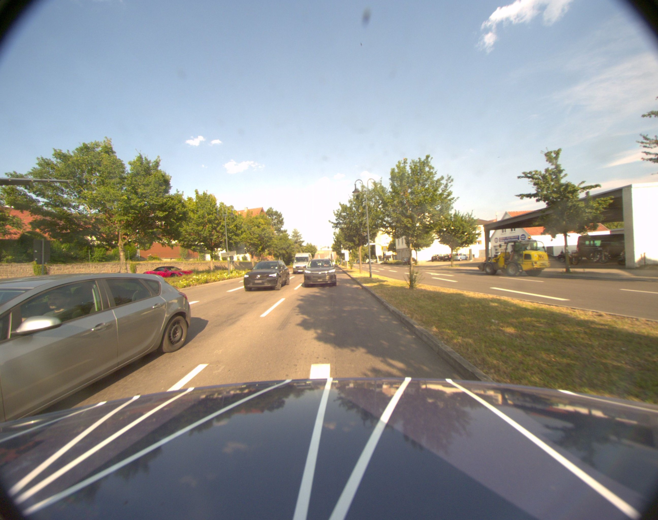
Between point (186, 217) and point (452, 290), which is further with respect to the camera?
point (186, 217)

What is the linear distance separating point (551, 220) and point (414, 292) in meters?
13.2

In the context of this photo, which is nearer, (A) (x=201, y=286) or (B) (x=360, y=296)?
(B) (x=360, y=296)

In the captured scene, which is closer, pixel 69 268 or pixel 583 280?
pixel 583 280

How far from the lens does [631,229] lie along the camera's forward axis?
14307mm

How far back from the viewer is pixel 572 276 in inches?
556

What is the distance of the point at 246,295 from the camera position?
1164 centimetres

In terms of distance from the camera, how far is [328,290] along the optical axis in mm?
12315

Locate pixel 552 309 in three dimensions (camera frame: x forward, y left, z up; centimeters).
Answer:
(646, -621, -130)

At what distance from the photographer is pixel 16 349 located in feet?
6.69

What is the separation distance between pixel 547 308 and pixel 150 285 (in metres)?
9.65

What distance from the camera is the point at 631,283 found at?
10.8 meters

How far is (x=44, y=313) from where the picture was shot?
2.57m

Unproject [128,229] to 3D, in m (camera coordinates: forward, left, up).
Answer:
(12.27, 10.74, 1.74)

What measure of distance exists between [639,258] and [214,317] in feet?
77.9

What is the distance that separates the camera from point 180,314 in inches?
169

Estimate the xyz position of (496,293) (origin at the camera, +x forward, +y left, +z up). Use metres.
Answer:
(9.49, -6.82, -1.27)

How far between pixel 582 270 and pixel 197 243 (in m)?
32.1

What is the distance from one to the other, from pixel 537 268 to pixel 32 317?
18.3 meters

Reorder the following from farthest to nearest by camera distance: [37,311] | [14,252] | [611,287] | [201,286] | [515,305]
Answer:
[14,252]
[201,286]
[611,287]
[515,305]
[37,311]

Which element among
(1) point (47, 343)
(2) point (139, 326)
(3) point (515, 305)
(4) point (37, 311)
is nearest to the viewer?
(1) point (47, 343)

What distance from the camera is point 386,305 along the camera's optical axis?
7.48m

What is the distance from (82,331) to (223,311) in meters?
5.41
